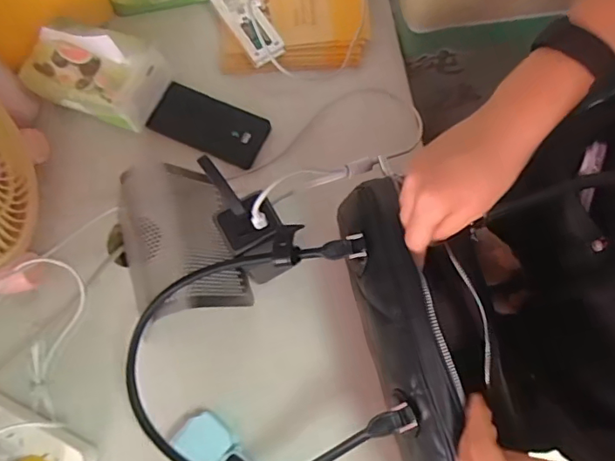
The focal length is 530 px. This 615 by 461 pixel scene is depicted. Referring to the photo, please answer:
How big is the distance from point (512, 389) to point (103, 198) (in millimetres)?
503

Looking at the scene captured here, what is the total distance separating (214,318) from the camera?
0.589 meters

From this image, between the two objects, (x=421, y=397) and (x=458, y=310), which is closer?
(x=421, y=397)

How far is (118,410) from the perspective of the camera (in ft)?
1.902

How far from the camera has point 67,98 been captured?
0.629 metres

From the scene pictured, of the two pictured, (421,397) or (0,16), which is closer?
(421,397)

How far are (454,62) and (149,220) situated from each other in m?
0.439

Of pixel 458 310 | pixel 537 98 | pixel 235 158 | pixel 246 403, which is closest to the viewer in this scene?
pixel 537 98

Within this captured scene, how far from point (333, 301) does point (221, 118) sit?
262mm

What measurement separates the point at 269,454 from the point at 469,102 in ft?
1.826

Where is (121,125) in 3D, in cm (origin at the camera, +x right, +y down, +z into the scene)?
(-21.8, -12.4, 64.5)

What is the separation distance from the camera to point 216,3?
0.690 meters

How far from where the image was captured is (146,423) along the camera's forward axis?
0.514m

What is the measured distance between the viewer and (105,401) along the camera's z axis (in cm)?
58.0

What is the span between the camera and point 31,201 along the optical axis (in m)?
0.614

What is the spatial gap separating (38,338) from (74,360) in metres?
0.043

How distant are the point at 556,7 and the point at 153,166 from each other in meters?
0.509

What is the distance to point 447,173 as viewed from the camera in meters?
0.375

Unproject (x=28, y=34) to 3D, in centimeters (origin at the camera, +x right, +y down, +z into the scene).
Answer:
(-34.8, -24.6, 69.6)

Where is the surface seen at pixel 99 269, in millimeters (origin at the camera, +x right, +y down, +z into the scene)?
(-232, 44, 615)

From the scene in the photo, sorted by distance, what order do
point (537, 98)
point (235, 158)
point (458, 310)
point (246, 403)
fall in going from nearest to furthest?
point (537, 98) → point (458, 310) → point (246, 403) → point (235, 158)

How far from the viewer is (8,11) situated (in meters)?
0.657

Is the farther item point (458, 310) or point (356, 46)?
point (356, 46)
